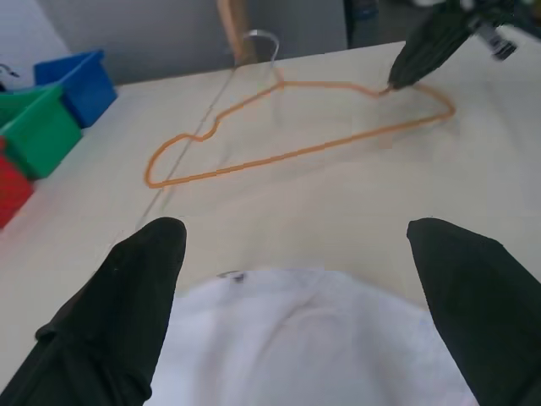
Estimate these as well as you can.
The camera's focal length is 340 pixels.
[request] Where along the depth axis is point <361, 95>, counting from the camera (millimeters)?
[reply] Looks like 393 millimeters.
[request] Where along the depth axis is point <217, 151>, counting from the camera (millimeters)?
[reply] Looks like 388 millimeters.
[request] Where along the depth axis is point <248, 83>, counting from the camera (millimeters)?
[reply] Looks like 498 millimeters.
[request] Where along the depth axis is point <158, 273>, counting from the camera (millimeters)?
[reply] Looks like 79 millimeters.
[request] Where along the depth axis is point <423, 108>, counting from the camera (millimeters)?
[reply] Looks like 346 millimeters.
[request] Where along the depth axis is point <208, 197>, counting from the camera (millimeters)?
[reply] Looks like 334 millimeters.
